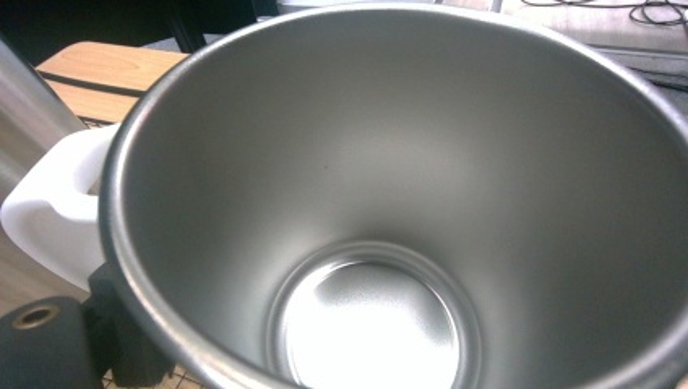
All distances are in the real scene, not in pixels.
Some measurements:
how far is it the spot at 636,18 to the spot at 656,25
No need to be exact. 8 centimeters
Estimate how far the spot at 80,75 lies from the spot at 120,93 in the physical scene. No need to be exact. 9 centimeters
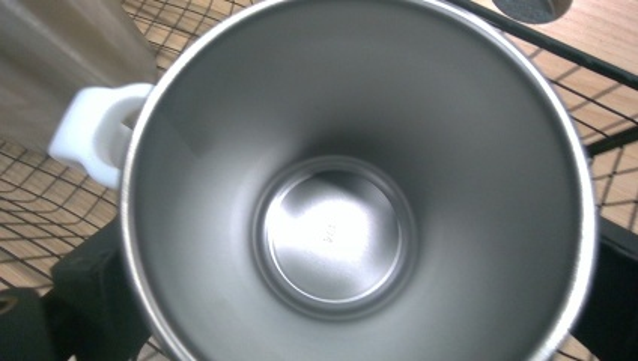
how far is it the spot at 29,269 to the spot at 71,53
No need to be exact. 11 centimeters
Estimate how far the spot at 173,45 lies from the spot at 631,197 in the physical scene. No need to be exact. 26 centimeters
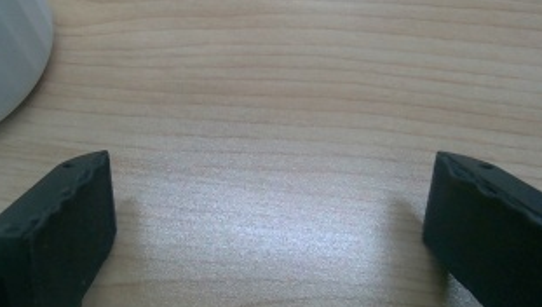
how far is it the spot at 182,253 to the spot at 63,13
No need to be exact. 10 centimeters
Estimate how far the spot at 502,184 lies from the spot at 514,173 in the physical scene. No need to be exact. 6 centimeters
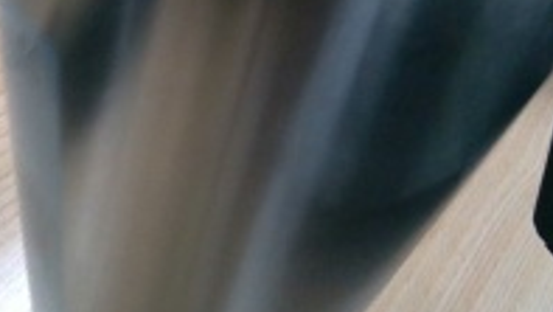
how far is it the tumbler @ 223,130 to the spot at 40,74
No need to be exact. 3 centimeters
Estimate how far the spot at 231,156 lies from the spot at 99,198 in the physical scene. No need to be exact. 3 centimeters
